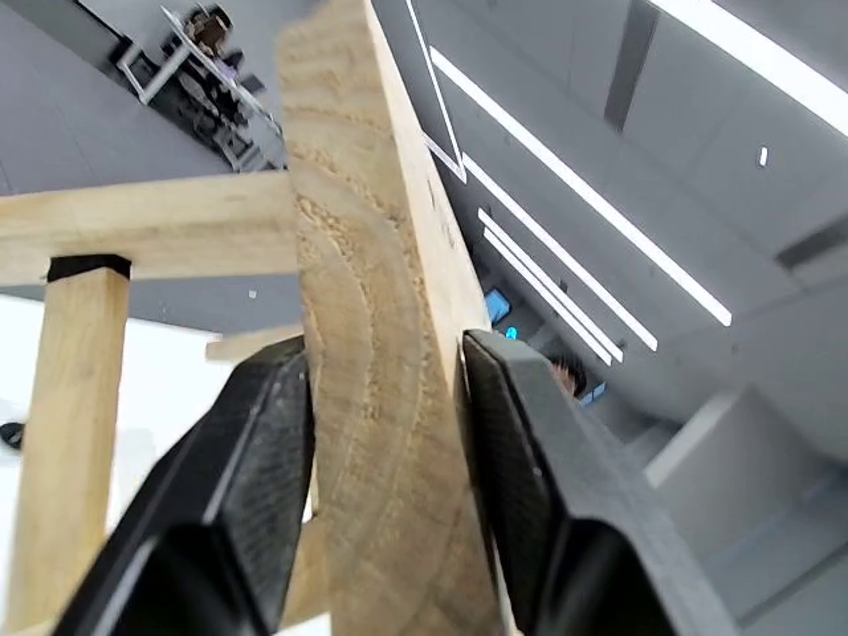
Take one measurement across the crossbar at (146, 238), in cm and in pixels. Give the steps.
Actual span ≈ 3.4 cm
Opposite edges: (144, 183), (149, 278)
Span in pixels = sqrt((149 - 144)^2 + (278 - 183)^2) = 95 px
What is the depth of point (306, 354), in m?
0.080
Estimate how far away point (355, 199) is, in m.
0.088
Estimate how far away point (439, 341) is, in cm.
7.6
